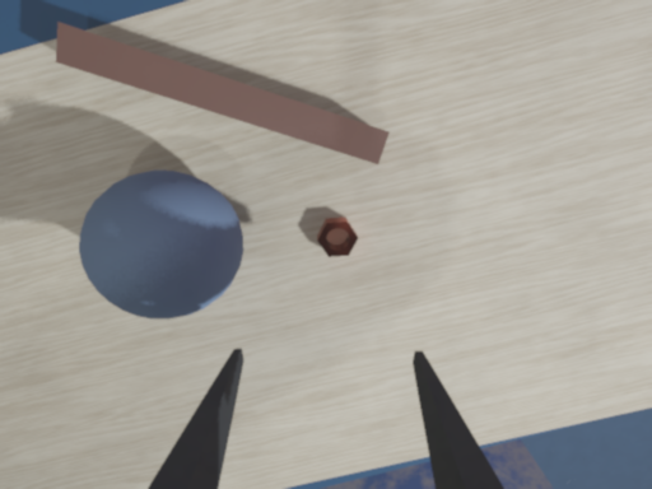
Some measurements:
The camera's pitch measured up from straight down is 19 deg.
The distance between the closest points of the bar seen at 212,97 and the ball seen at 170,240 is 2.9 cm.
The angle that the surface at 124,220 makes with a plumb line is 54 deg.
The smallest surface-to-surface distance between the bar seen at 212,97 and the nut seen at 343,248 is 3.3 cm.
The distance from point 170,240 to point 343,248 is 8.9 cm.
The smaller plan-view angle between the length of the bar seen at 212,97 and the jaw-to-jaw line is 17 deg.
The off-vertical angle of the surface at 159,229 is 55 deg.
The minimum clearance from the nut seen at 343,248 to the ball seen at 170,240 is 3.9 cm.
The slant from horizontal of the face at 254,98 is 0 deg.
